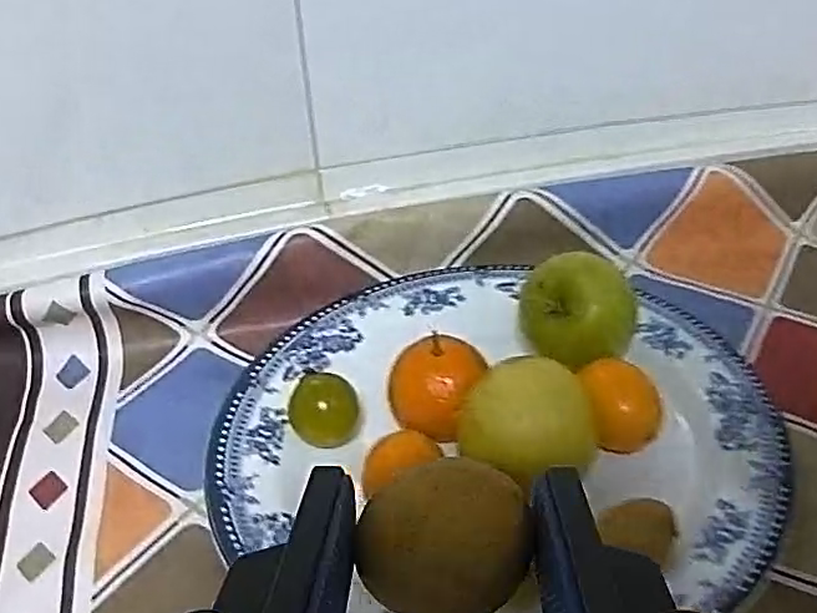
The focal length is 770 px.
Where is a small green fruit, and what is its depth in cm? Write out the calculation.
Location: (320, 408)
Edge pixels: (320, 447), (327, 373)
Size in the image = sqrt((327 - 320)^2 + (447 - 373)^2) = 74 px
Real size: about 2.9 cm
Depth = focal length * real size / size in the image = 770 * 2.9 / 74 = 30.2 cm
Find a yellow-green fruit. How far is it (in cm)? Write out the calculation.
Location: (526, 422)
Edge pixels: (456, 439), (590, 403)
Size in the image = sqrt((590 - 456)^2 + (439 - 403)^2) = 139 px
Real size: about 4.6 cm
Depth = focal length * real size / size in the image = 770 * 4.6 / 139 = 25.5 cm
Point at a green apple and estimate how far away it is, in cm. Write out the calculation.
Location: (576, 307)
Edge pixels: (519, 329), (632, 291)
Size in the image = sqrt((632 - 519)^2 + (329 - 291)^2) = 119 px
Real size: about 4.9 cm
Depth = focal length * real size / size in the image = 770 * 4.9 / 119 = 31.7 cm
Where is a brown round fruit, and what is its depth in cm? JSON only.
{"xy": [445, 543], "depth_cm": 11.1}
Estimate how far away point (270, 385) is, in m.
0.309
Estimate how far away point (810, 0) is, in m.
0.381
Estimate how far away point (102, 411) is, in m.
0.316
